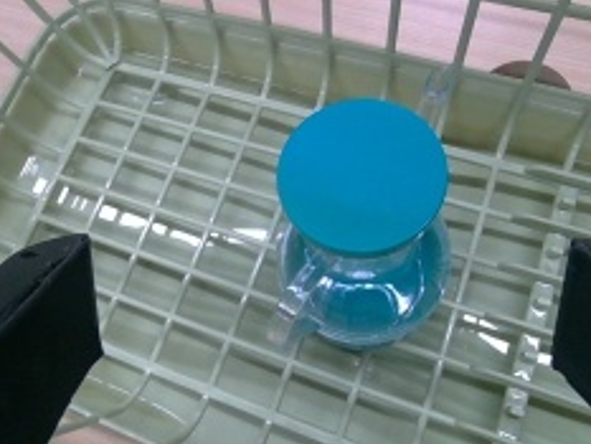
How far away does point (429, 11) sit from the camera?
321mm

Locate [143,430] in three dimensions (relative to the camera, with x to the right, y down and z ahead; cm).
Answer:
(-7.2, 9.8, 25.7)

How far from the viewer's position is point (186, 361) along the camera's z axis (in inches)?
10.04

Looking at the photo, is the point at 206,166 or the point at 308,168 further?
the point at 206,166

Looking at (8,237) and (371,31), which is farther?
(371,31)

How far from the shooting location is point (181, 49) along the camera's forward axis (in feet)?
0.968

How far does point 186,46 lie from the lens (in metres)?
0.291

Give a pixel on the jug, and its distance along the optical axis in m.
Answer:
(361, 244), 0.133 m

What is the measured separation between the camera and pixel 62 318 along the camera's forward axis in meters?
0.083

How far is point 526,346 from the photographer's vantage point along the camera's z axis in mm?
231

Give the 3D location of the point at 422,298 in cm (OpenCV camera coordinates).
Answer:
(4.3, 2.6, 18.9)

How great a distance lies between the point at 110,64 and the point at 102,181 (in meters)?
0.065

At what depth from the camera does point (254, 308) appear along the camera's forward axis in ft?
0.843

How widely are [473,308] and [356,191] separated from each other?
0.423 ft

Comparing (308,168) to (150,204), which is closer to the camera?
(308,168)

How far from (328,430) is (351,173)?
0.145 meters

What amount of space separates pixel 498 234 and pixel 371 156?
0.135 meters

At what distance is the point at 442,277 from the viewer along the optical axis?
0.194 m
